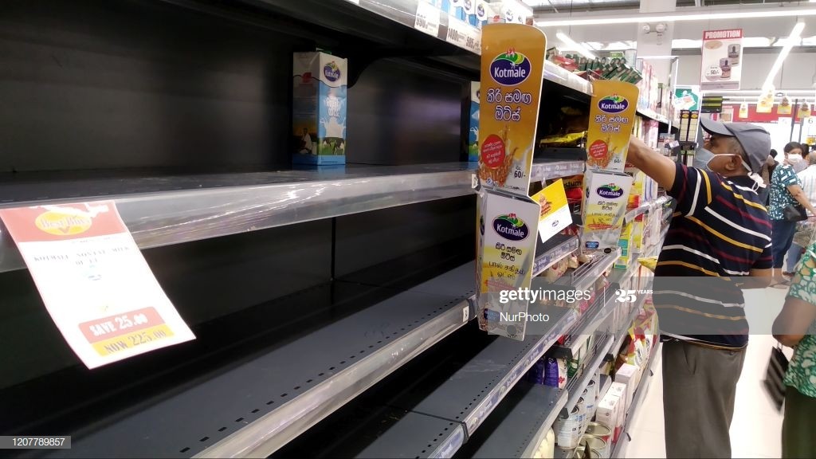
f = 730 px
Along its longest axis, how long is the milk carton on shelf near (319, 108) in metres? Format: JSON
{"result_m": 0.22}
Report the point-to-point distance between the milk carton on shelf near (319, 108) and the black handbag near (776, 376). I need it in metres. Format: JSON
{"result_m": 1.65}
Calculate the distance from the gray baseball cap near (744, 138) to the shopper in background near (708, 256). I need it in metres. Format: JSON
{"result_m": 0.40}
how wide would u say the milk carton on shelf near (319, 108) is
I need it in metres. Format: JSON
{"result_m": 0.10}
